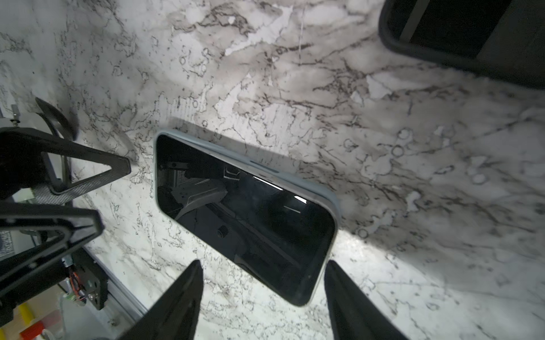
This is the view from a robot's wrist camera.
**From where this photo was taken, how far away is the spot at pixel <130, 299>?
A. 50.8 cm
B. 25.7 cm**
B

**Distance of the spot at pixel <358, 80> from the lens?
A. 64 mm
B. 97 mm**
B

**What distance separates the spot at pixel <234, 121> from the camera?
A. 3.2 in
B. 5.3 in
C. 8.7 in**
B

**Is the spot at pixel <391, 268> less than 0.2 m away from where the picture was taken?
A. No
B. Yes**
B

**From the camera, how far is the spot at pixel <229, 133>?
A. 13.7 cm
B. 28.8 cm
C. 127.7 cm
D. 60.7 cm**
A

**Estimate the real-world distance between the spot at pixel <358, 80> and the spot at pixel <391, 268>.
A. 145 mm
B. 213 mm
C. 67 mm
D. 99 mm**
D

